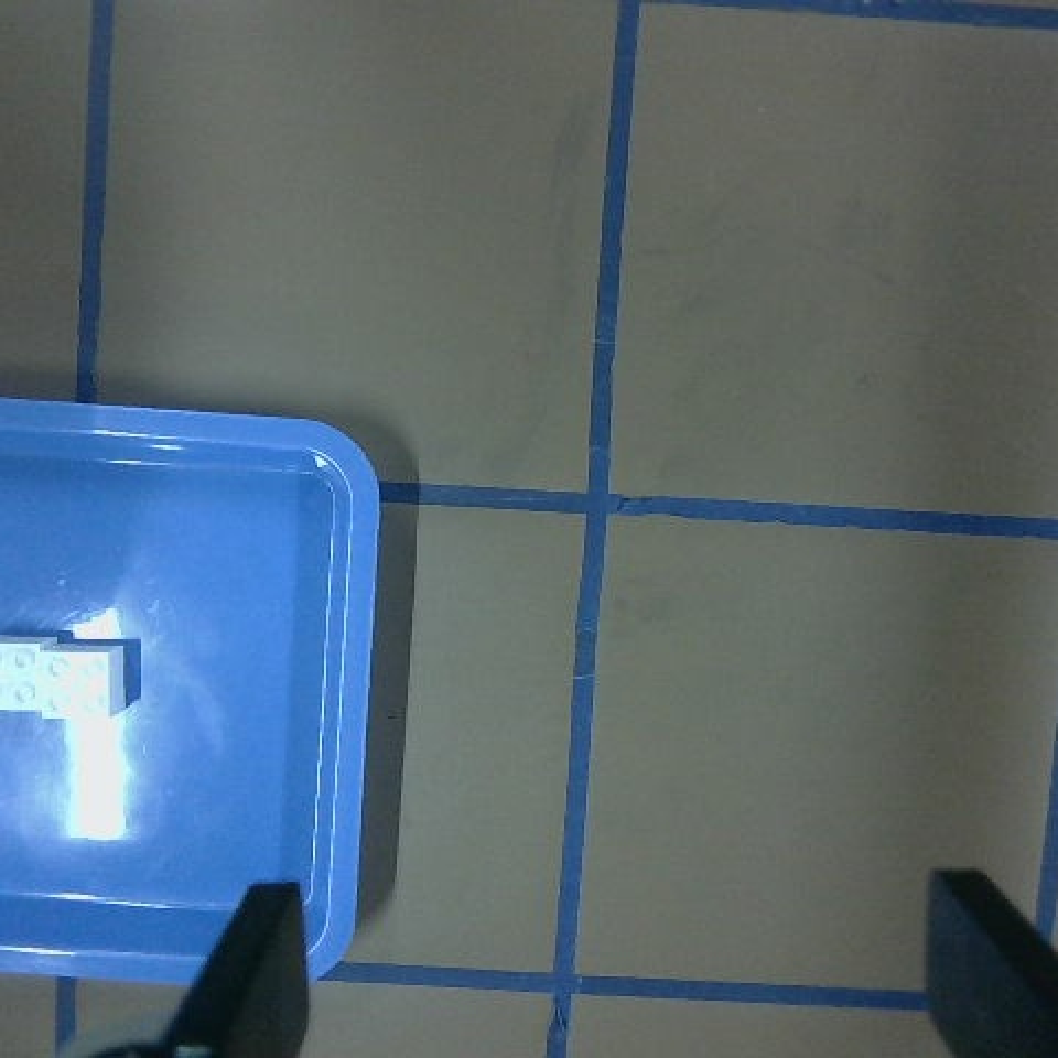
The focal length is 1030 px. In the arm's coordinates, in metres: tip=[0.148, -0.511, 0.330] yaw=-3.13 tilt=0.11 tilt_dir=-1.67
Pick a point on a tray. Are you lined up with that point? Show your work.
Tray: at (16, 843)
Spot straight below the gripper: (553, 645)
Error right in the image: about -0.265 m
Error up in the image: about -0.093 m
Image right, in the arm's axes = (cos(yaw), sin(yaw)) = (cos(-3.13), sin(-3.13)) = (-1.000, -0.012)
Image up, in the arm's axes = (-sin(yaw), cos(yaw)) = (0.012, -1.000)
Move = error right * image right + error up * image up = -0.265 * (-1.000, -0.012) + (-0.093) * (0.012, -1.000) = (0.264, 0.096) m
Target = tip + move = (0.148, -0.511) + (0.264, 0.096) = (0.412, -0.415) m
Length of the move = sqrt(0.264^2 + 0.096^2) = 0.281 m
Lined up (within 0.02 m)? 0.281 >= 0.02, so no
